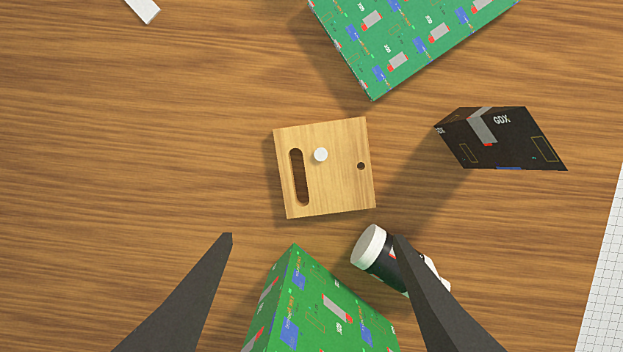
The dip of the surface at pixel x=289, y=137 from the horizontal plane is 0°.
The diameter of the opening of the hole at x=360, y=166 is 0.4 inches.
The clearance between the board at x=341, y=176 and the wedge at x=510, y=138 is 3.2 inches.
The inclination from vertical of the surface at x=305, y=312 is 0°.
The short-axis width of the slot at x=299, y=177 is 0.7 inches.
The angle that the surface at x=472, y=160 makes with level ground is 76°.
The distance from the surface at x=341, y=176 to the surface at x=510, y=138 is 7.3 inches.
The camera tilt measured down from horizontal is 79°.
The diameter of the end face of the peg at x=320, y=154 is 0.6 inches.
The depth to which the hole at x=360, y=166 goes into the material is 0.6 inches.
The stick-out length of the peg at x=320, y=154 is 0.3 inches.
